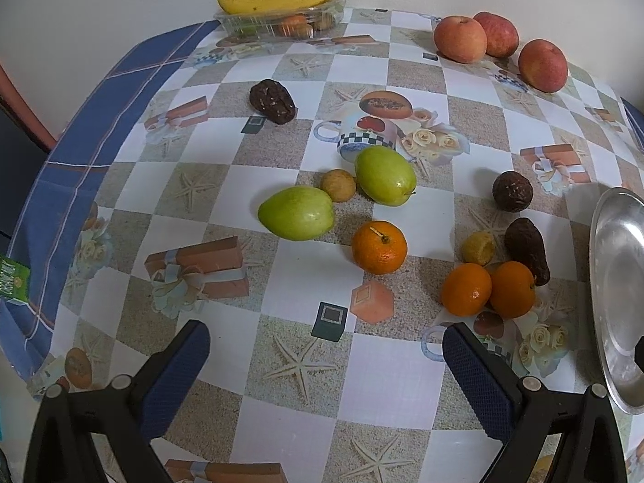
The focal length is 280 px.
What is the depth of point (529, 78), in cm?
26.1
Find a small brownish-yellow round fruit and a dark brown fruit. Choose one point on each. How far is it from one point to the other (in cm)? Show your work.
Small brownish-yellow round fruit: pixel (337, 183), depth ≈ 20.6 cm
Dark brown fruit: pixel (523, 239), depth ≈ 17.0 cm
Difference across the image ≈ 14.3 cm
Depth difference = 20.6 - 17.0 = 3.6 cm
Distance = √(difference across the image² + depth difference²) = √(14.3² + 3.6²) = 14.7 cm
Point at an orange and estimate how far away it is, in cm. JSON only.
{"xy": [467, 286], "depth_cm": 15.8}
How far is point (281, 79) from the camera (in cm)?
28.9
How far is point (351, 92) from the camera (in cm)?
26.9
